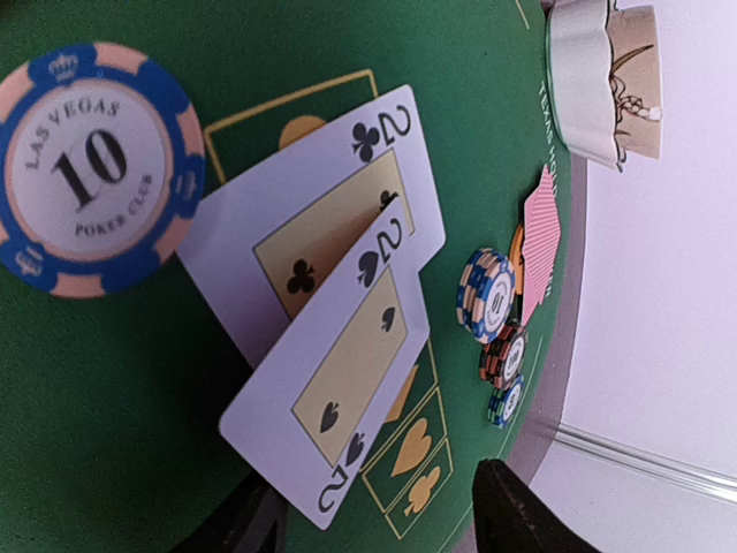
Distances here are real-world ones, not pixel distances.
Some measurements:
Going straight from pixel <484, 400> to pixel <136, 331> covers 210 millimeters.
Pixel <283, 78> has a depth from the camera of 83 millimeters.
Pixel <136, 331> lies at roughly 69 millimeters from the camera.
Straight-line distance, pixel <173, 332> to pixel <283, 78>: 63 millimeters.
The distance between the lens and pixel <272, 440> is 86 millimeters.
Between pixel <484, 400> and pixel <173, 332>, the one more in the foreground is pixel <173, 332>.
